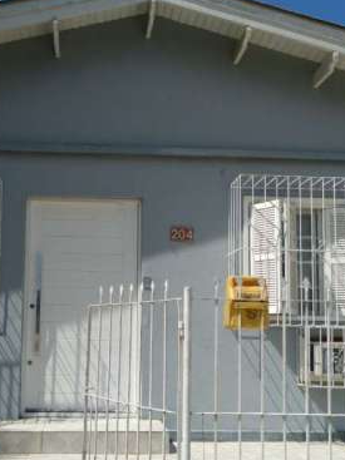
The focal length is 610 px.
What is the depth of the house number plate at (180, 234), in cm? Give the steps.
Opposite edges: (169, 233), (194, 233)
Physical size ≈ 27.4 cm
Size in pixels = 194 − 169 = 25 px
Depth = focal length × physical size / size in pixels = 610 × 27.4 / 25 = 668.6 cm
